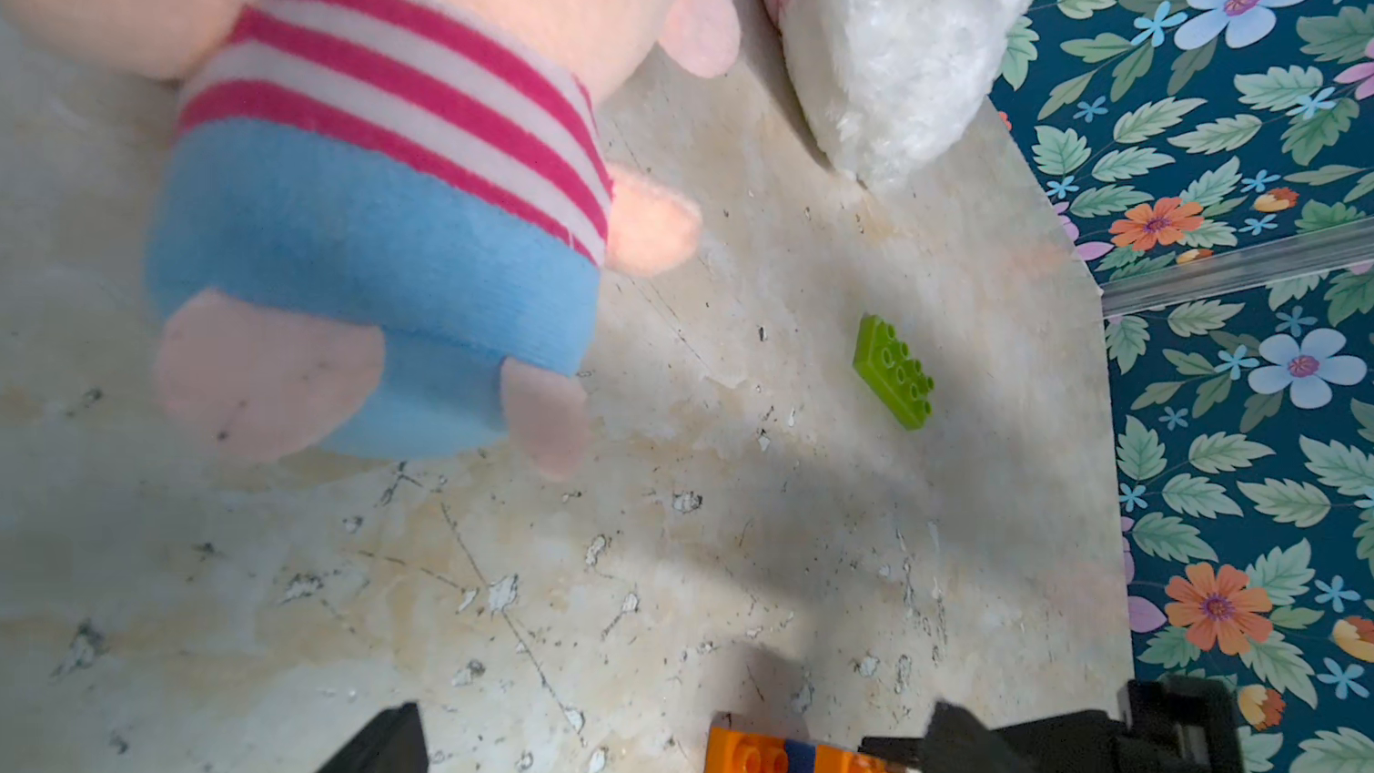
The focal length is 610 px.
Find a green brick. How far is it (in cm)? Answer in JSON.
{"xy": [886, 362], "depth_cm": 32.7}
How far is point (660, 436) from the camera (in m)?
0.22
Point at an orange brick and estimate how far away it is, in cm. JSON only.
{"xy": [746, 761], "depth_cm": 21.2}
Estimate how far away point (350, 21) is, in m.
0.10
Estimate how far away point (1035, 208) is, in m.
0.63
